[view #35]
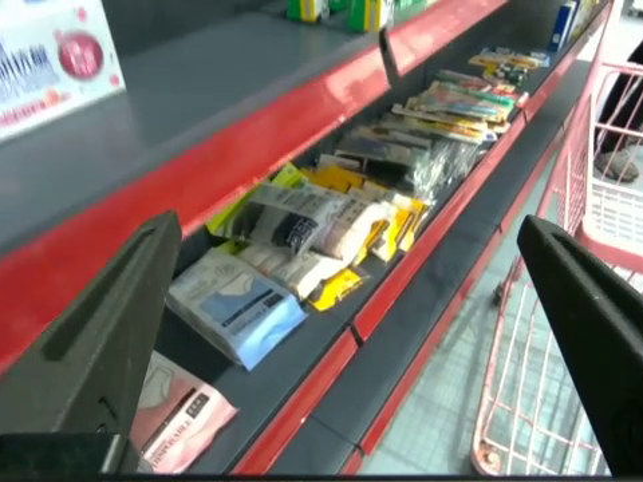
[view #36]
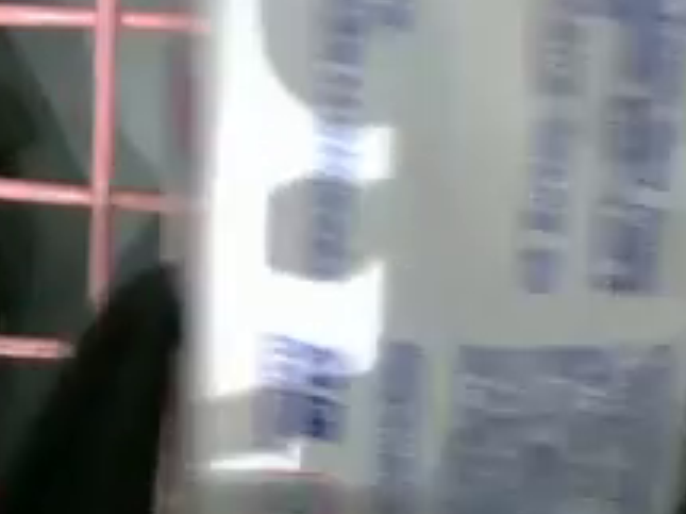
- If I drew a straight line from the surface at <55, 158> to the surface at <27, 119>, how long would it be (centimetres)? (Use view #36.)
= 3.3
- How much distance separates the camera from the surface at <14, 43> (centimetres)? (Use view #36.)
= 76.4
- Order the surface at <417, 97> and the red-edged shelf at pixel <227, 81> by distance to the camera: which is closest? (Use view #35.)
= red-edged shelf at pixel <227, 81>
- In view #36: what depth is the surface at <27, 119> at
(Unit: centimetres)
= 76.9
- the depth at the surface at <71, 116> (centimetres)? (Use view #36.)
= 77.3
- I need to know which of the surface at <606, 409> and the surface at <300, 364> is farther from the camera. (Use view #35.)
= surface at <300, 364>
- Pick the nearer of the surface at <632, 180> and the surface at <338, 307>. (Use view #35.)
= surface at <338, 307>
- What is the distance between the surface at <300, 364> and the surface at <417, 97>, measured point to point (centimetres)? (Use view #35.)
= 81.7
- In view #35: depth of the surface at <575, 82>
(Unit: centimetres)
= 196.6
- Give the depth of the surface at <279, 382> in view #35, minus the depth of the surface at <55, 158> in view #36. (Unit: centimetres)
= -17.3
